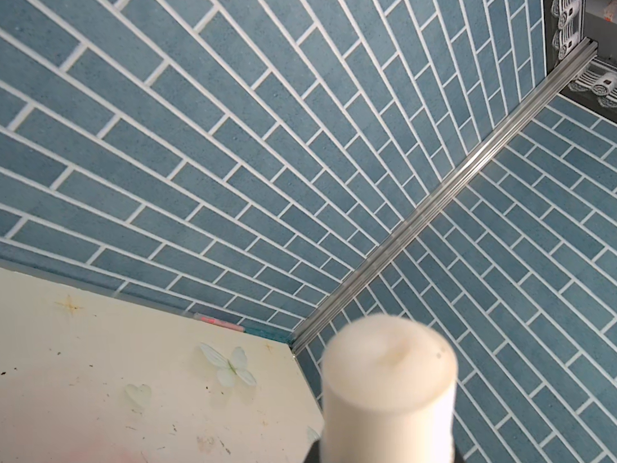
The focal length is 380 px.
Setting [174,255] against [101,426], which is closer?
[101,426]

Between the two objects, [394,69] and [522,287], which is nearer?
[394,69]

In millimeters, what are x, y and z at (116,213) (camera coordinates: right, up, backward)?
(-249, 23, -570)

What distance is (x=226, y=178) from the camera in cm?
60.3

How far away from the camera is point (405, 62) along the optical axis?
23.76 inches

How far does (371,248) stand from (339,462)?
0.828 m

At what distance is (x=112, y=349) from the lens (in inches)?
21.15

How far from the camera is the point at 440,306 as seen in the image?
2.521 feet

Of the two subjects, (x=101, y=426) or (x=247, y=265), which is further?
(x=247, y=265)

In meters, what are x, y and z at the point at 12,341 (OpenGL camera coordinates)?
(-0.297, -0.105, -0.454)

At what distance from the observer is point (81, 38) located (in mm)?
438

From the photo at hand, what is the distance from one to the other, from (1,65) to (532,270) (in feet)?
2.644

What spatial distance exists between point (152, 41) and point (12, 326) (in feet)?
1.055

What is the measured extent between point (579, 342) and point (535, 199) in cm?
27.9

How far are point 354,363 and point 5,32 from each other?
49.3cm

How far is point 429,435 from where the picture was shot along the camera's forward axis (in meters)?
0.057

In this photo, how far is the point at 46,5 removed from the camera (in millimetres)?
414

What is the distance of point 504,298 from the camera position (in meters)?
0.695

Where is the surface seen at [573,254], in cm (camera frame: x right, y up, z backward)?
(50.9, -4.4, -64.5)

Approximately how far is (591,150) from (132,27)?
805 mm

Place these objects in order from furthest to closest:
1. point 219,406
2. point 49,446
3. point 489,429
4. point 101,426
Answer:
point 489,429, point 219,406, point 101,426, point 49,446

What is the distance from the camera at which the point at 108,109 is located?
19.22 inches

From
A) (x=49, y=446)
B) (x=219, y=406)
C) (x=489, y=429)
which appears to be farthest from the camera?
(x=489, y=429)
